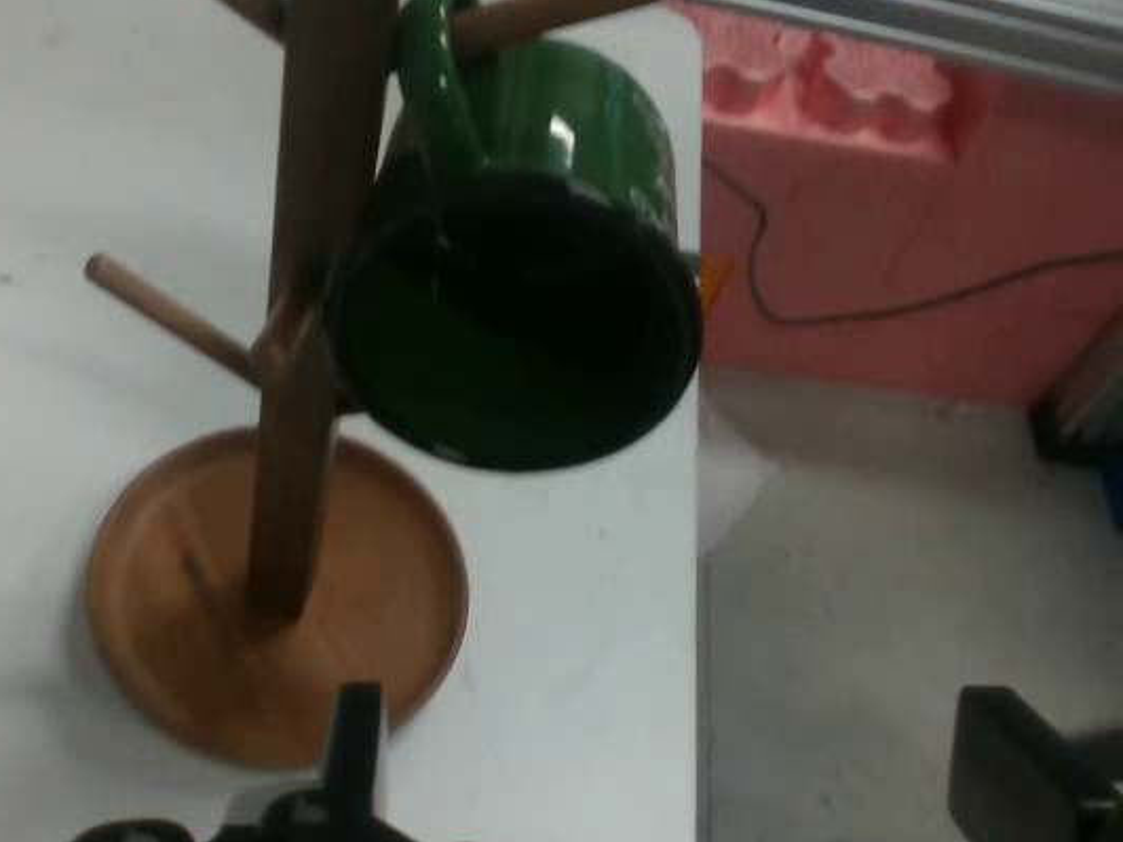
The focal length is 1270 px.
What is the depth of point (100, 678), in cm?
49.8
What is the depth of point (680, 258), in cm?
28.9
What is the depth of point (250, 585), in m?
0.50
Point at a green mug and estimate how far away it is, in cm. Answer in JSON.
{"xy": [516, 304], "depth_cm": 37.8}
